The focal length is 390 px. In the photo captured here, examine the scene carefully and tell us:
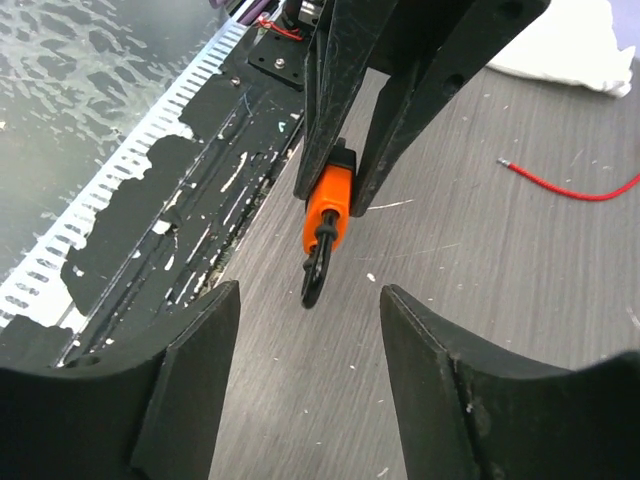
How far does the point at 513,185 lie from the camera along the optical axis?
1.387 ft

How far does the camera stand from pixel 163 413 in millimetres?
76

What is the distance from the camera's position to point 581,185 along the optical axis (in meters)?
0.442

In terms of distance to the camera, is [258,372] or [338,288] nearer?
[258,372]

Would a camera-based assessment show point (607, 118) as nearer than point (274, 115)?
No

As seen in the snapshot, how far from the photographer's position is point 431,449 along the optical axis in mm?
85

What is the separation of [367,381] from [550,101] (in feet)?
1.409

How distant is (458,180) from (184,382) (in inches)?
15.08

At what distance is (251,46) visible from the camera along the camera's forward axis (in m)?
0.429

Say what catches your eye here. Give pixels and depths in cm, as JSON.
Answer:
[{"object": "padlock", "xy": [329, 205], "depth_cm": 18.0}]

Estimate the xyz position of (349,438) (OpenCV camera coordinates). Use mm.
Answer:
(26, 144, 290)

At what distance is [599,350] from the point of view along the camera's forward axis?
35.9 cm

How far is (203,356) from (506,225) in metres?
0.375

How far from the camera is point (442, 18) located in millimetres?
154

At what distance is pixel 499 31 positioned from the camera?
0.436 ft

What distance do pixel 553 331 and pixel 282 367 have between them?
0.826 feet

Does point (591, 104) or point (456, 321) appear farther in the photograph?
point (591, 104)

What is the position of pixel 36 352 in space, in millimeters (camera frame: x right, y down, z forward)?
(-195, 76, 272)
